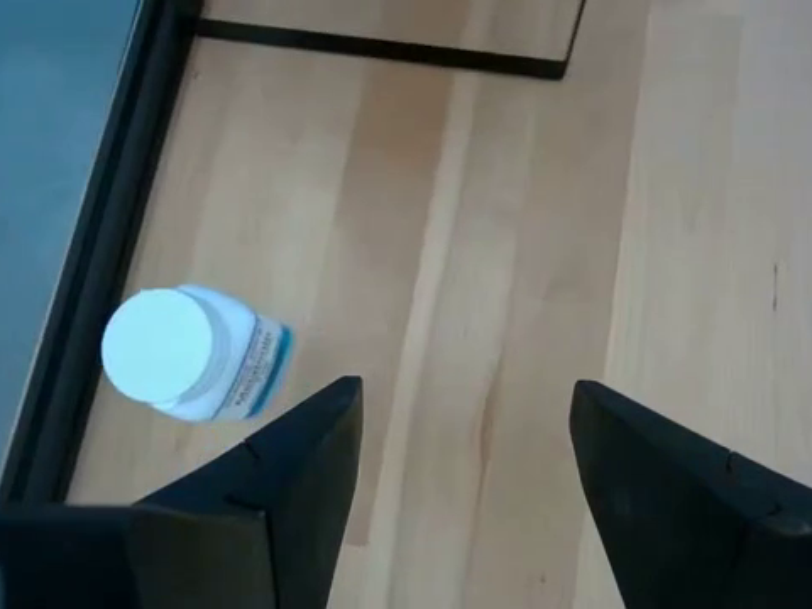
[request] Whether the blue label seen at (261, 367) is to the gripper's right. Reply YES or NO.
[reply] NO
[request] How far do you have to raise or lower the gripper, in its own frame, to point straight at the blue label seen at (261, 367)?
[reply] 4.7 centimetres down.
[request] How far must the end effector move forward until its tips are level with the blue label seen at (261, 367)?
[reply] Approx. 11.1 centimetres.
